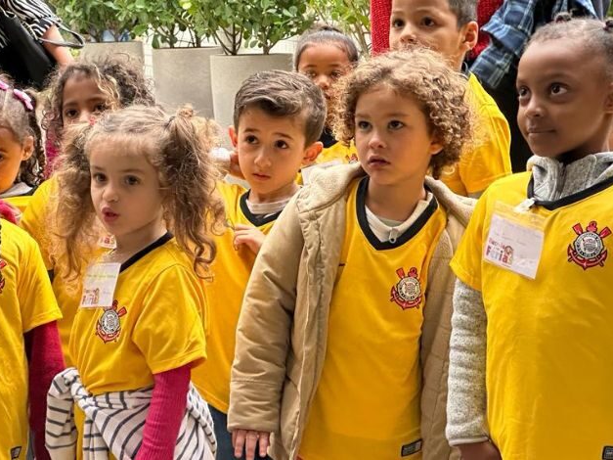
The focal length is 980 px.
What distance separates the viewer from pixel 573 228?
173 centimetres

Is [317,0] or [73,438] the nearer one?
[73,438]

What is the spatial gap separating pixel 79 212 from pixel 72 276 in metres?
0.16

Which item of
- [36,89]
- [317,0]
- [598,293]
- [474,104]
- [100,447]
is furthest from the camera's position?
[317,0]

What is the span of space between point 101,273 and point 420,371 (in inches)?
28.6

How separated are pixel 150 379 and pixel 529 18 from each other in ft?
5.21

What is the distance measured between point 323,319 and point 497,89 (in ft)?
3.81

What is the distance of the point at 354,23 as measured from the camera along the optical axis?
519 cm

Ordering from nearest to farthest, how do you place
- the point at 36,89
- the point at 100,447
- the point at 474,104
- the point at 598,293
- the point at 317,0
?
the point at 598,293, the point at 100,447, the point at 474,104, the point at 36,89, the point at 317,0

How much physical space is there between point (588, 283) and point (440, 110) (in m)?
0.59

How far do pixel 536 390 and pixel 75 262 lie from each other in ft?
3.67

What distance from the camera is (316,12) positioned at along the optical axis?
19.0 ft

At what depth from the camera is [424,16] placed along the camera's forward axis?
2671 millimetres

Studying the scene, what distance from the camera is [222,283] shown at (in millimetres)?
2525

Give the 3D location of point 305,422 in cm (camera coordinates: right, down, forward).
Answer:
(0, 42, 212)

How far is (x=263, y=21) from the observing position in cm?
567

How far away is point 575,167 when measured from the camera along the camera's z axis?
5.86ft

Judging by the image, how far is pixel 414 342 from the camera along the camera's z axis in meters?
2.09

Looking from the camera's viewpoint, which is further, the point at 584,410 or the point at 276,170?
the point at 276,170

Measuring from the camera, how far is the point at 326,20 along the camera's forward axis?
5849mm

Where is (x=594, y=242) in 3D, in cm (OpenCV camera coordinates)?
(50, 2, 171)

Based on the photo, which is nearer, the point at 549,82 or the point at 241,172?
the point at 549,82

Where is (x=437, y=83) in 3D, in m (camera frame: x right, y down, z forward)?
(0.29, -0.32, 2.17)
